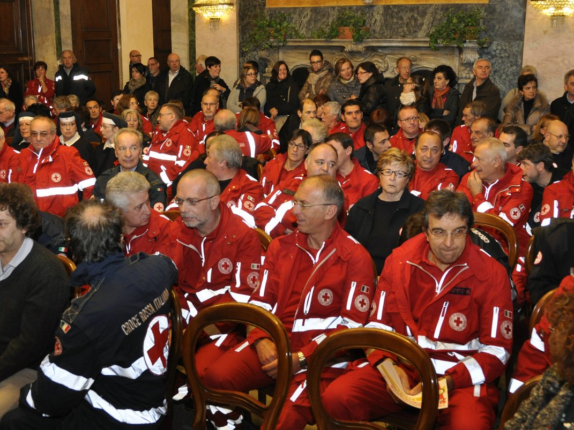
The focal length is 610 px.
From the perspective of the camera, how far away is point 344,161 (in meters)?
4.93

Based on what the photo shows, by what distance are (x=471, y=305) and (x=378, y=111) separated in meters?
3.88

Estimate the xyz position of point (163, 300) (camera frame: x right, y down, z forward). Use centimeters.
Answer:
(-50, 34, 244)

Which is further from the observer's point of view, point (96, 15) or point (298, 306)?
point (96, 15)

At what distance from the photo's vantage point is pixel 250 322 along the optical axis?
2.42 meters

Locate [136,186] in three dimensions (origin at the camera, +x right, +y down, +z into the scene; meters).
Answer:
(-0.83, -0.16, 3.36)

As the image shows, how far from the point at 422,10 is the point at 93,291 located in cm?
876

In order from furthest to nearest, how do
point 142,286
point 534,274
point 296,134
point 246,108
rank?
1. point 246,108
2. point 296,134
3. point 534,274
4. point 142,286

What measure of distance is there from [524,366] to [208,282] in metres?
1.65

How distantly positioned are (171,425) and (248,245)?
1113 millimetres

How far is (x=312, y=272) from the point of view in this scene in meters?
3.01

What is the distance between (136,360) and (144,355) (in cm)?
4

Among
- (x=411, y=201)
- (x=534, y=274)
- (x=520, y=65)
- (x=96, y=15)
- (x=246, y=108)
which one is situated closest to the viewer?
(x=534, y=274)

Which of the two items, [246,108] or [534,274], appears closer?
[534,274]

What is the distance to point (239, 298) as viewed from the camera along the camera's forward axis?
3278mm

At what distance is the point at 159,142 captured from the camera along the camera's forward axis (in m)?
6.96

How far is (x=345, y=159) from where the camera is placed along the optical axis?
4.93 metres

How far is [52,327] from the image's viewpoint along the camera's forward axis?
2.71 meters

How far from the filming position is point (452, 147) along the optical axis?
6956mm

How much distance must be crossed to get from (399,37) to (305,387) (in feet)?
27.3

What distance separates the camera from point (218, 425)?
2.91 meters

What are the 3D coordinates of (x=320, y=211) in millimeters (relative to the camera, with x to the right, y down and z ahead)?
(162, -15, 2995)
